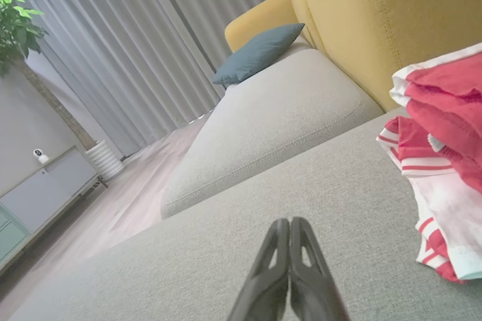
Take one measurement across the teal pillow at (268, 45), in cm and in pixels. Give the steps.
True span: about 53.1 cm
Opposite edges: (221, 84), (295, 24)
Span in the image = sqrt((295 - 221)^2 + (84 - 24)^2) = 95 px
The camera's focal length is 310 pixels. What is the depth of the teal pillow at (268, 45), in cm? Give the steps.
Depth = focal length * true span / span in the image = 310 * 53.1 / 95 = 173.3 cm
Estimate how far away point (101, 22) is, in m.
3.30
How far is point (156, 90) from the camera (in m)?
3.69
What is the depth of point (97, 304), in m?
0.37
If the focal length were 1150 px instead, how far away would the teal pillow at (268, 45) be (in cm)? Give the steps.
Depth = focal length * true span / span in the image = 1150 * 53.1 / 95 = 642.8 cm
